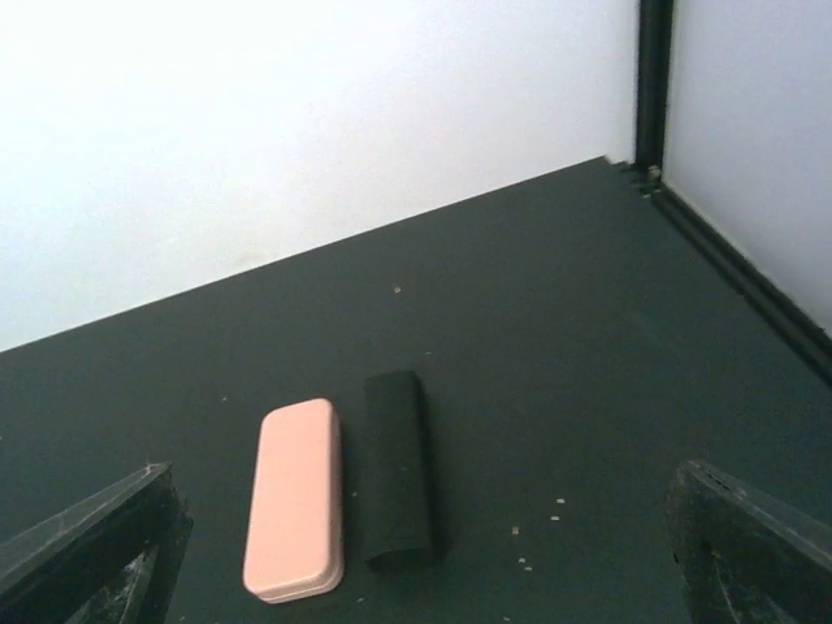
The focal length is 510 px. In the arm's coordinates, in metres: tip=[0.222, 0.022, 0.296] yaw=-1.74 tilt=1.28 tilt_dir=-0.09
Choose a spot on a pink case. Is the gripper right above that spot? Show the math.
Pink case: pixel (293, 546)
Where the gripper would land: below the image
Offset right in the image ≈ -0.168 m
Offset up in the image ≈ 0.108 m
Image right, in the arm's axes = (cos(yaw), sin(yaw)) = (cos(-1.74), sin(-1.74)) = (-0.168, -0.986)
Image up, in the arm's axes = (-sin(yaw), cos(yaw)) = (0.986, -0.168)
Move = offset right × image right + offset up × image up = -0.168 × (-0.168, -0.986) + 0.108 × (0.986, -0.168) = (0.135, 0.148) m
Goal = tip + move = (0.222, 0.022) + (0.135, 0.148) = (0.357, 0.170) m
Length of the move = √(0.135² + 0.148²) = 0.200 m
Lined up (within 0.02 m)? 0.200 ≥ 0.02, so no
